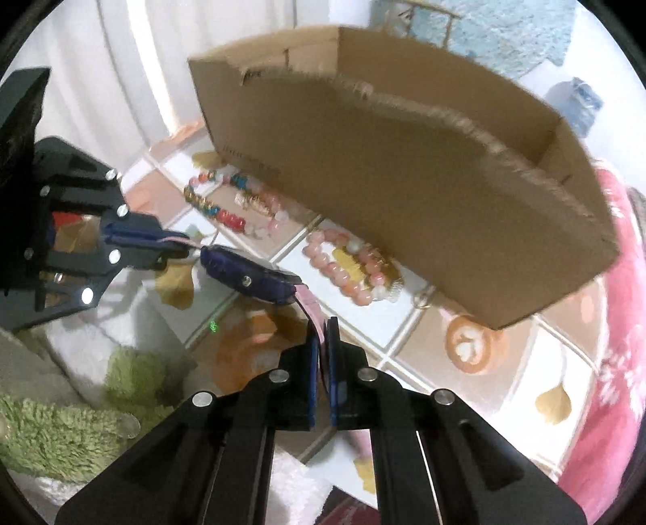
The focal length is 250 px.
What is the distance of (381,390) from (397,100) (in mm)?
111

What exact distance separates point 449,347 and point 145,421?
22.3 centimetres

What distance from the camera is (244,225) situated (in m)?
0.184

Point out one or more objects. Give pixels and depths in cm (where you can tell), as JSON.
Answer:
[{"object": "bead bracelets", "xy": [347, 271]}, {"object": "box", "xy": [404, 194], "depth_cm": 12.4}, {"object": "tiled mat", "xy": [424, 351], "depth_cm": 14.1}]

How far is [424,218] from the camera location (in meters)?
0.127

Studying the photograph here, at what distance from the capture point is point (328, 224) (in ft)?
0.611

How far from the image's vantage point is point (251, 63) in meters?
0.190

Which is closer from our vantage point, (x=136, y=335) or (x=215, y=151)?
(x=136, y=335)

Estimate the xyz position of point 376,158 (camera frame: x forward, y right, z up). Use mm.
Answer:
(118, 29, 56)

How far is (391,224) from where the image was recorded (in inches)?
5.88

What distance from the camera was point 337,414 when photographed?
0.210ft

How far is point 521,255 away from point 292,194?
16.8 centimetres

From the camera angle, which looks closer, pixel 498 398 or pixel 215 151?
pixel 498 398

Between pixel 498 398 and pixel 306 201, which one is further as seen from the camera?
pixel 306 201

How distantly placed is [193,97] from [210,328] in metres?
1.388

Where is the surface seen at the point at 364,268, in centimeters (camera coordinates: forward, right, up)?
(16.8, 3.0, -0.1)

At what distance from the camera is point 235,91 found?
0.445 feet

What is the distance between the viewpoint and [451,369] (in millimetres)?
134
